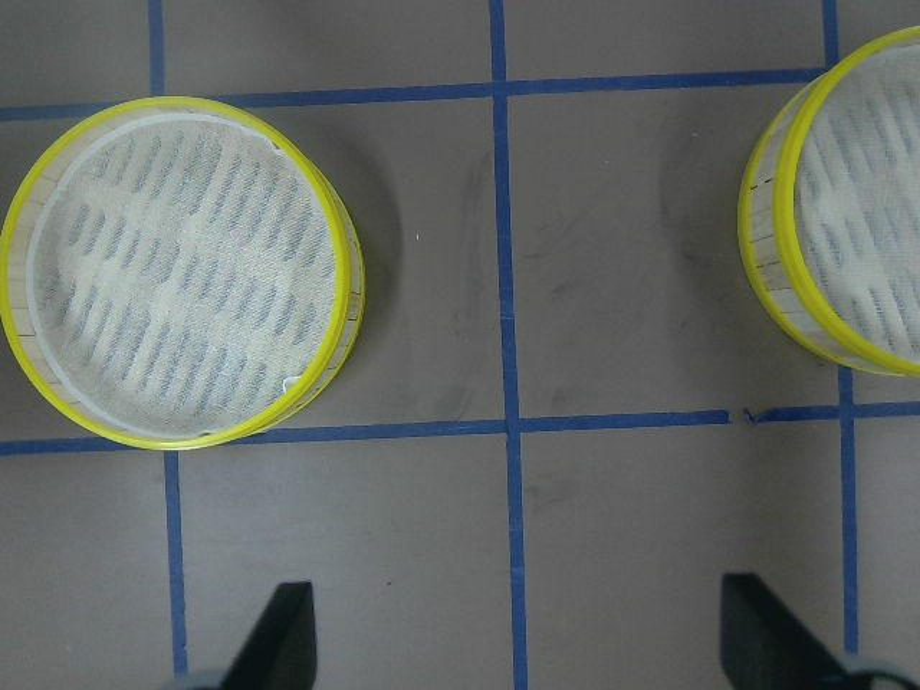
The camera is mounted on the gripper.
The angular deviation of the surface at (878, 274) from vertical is 86 deg.
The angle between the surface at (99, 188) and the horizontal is 17 deg.
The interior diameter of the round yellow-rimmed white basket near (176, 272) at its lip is 21.0 cm.
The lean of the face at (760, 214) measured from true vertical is 1 deg.
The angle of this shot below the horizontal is 88 deg.
